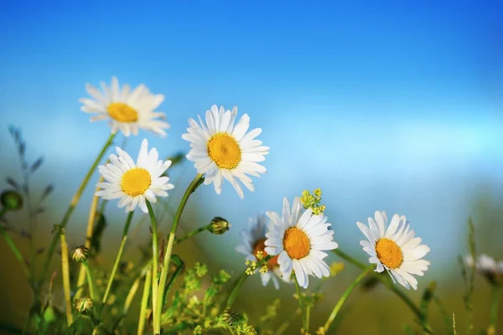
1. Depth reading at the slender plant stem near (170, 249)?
Approximately 32.7 cm
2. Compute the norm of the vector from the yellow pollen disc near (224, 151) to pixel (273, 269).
Approximately 9.5 cm
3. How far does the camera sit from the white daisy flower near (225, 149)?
Approximately 35.2 cm
